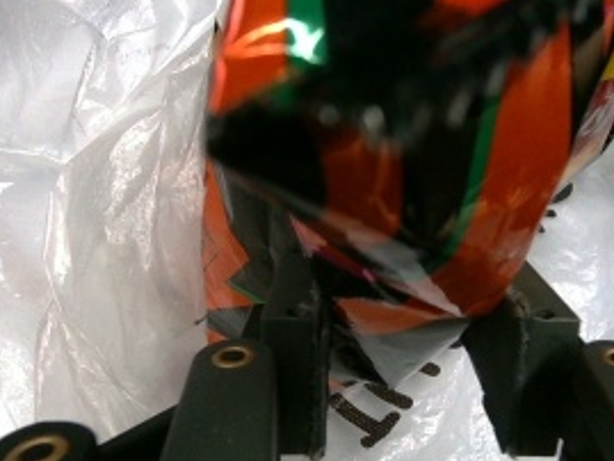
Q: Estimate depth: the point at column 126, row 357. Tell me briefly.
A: Around 21.6 cm.
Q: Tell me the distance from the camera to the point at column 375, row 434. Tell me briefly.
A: Close to 18.8 cm.
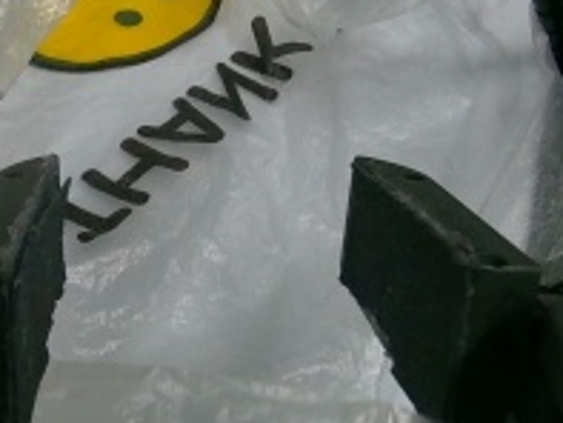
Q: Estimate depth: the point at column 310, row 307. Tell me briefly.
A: Around 18.7 cm.
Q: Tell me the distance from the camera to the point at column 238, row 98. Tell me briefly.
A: Close to 23.4 cm.
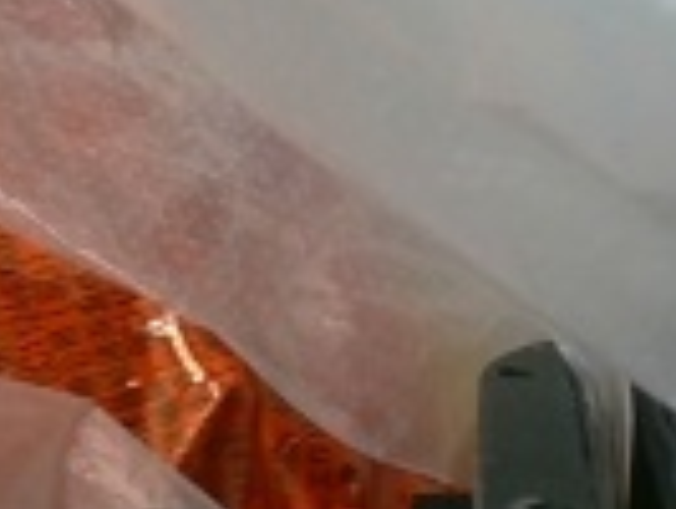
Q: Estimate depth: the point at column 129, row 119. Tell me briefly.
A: Around 13.9 cm.
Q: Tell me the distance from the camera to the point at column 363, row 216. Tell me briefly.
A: Close to 13.3 cm.
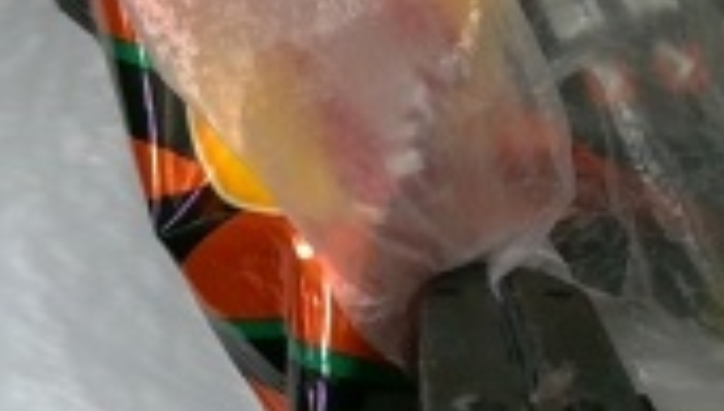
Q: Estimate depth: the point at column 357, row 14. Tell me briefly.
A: Around 10.4 cm.
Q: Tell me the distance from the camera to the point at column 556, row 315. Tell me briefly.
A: Close to 9.3 cm.
